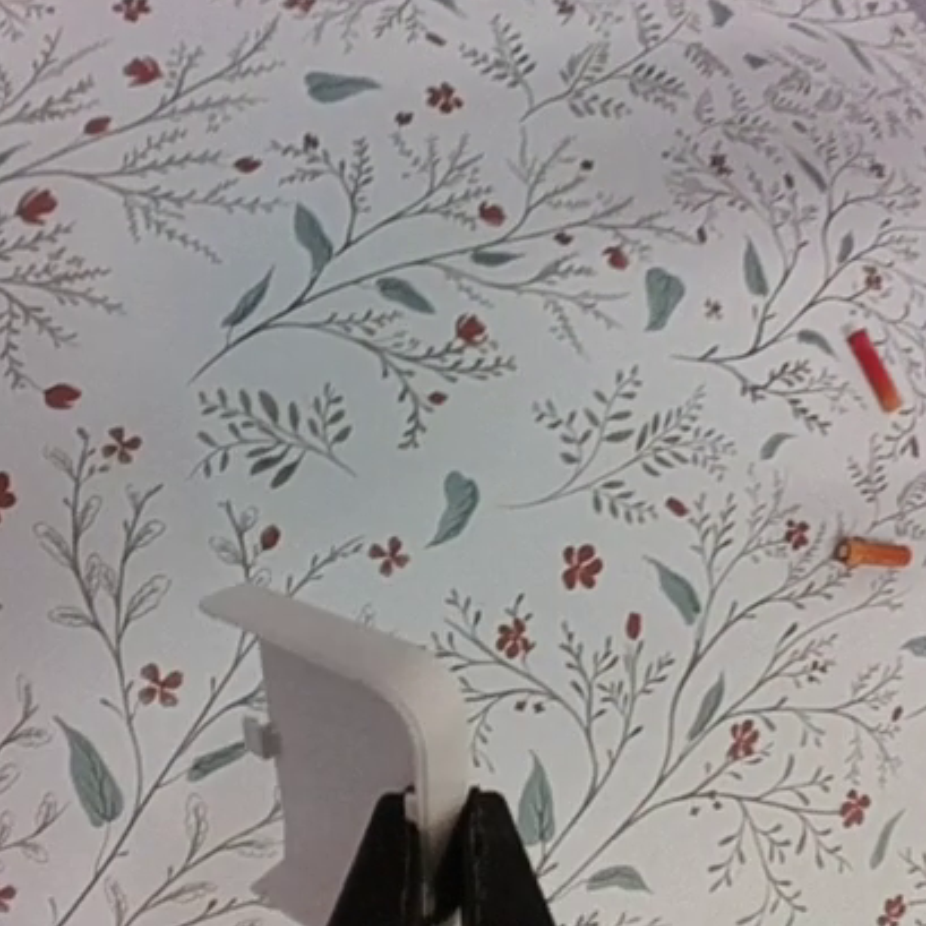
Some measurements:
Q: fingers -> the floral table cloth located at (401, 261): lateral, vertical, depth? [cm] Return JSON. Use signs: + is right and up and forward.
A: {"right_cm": -1.4, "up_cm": 2.6, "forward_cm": 21.8}
